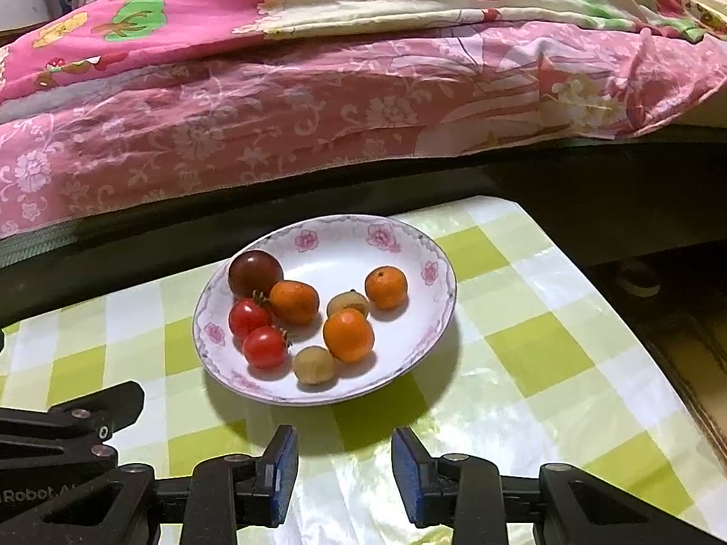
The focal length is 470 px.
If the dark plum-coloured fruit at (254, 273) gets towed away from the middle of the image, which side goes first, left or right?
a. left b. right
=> a. left
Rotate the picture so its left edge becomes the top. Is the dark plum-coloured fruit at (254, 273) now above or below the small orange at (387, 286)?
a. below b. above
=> b. above
